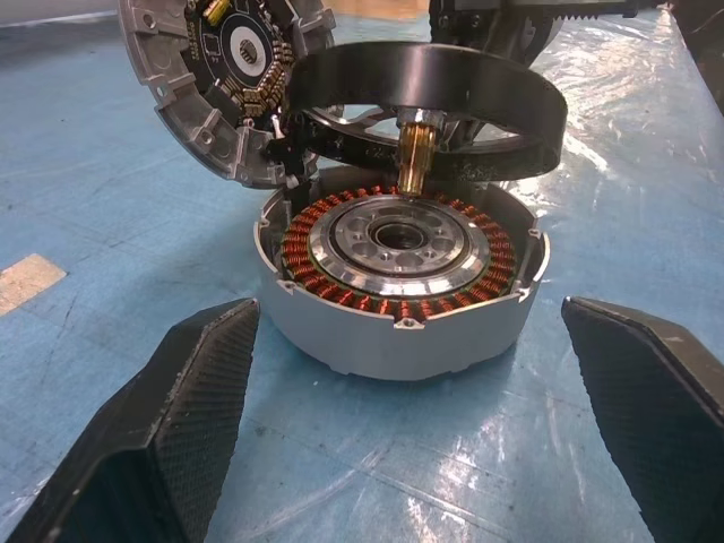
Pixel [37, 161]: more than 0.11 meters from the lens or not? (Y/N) Y
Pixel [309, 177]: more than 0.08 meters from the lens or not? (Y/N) Y
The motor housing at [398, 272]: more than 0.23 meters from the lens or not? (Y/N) N
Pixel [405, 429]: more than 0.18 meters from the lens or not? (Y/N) N
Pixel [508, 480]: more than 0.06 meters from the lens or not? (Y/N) Y
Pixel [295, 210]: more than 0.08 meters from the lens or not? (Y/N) Y
